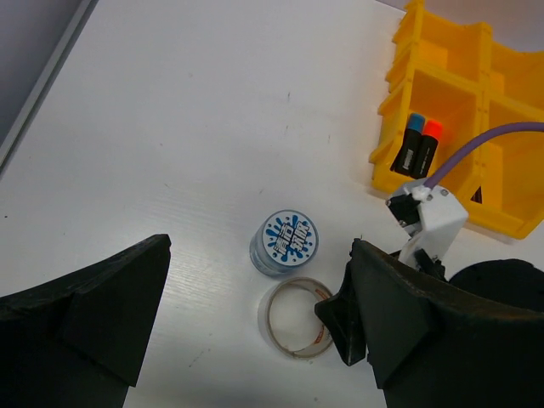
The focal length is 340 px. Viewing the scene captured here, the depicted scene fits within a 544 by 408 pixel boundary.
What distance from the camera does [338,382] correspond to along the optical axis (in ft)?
1.26

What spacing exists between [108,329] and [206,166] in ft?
1.13

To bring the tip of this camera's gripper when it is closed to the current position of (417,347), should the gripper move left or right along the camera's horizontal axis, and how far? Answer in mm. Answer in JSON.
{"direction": "right", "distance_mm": 41}

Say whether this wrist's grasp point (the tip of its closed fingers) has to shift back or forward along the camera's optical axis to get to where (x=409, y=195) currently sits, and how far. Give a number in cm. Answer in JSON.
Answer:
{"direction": "forward", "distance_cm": 10.0}

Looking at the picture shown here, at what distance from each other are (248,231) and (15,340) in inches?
13.91

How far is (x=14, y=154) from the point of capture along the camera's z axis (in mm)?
381

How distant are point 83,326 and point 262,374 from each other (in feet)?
1.07

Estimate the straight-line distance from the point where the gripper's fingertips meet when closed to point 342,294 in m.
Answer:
0.17

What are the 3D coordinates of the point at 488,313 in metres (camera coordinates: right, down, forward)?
(0.042, 0.020, 0.064)

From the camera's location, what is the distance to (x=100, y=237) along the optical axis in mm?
374

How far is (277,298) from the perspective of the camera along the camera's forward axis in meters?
0.40

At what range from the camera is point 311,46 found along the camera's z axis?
528 mm

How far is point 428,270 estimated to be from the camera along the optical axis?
272 millimetres

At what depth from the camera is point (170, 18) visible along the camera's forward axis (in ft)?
1.59

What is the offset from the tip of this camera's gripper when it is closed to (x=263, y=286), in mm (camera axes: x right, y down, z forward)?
(-4, 78, 249)

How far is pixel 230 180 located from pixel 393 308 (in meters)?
0.35

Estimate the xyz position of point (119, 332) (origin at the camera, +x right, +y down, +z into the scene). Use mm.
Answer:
(-48, 39, 103)

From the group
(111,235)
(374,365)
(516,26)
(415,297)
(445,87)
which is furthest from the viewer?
(516,26)

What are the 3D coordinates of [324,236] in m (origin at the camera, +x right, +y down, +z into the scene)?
(0.068, 0.038, 0.434)

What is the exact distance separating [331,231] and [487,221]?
0.22 metres

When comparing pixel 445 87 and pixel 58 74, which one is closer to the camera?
pixel 58 74

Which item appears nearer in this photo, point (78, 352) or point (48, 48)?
point (78, 352)

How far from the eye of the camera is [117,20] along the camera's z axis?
46.5 centimetres

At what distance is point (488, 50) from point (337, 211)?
0.35 meters

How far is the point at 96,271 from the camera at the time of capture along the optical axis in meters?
0.10

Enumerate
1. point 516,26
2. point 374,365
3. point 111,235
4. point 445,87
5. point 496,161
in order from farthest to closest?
point 516,26 → point 496,161 → point 445,87 → point 111,235 → point 374,365

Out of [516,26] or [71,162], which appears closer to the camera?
[71,162]
